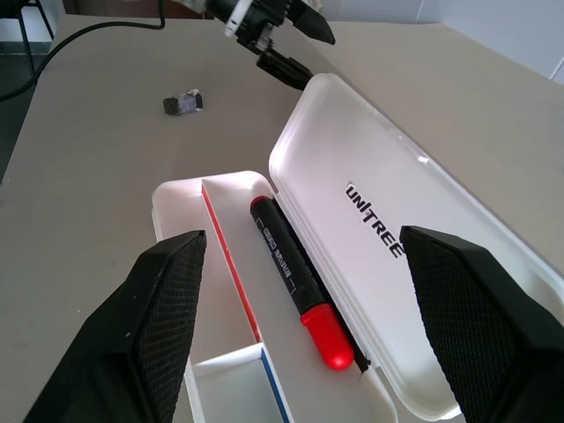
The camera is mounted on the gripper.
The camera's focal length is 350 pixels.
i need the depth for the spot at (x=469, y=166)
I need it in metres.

Its depth is about 0.360 m.

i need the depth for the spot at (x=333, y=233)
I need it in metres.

Its depth is about 0.219 m.

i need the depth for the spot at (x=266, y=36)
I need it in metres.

Its depth is about 0.329 m.

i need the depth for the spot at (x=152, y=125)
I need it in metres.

Its depth is about 0.339 m.

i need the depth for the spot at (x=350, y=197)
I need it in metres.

Its depth is about 0.209 m.

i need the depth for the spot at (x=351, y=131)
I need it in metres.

Its depth is about 0.211 m.

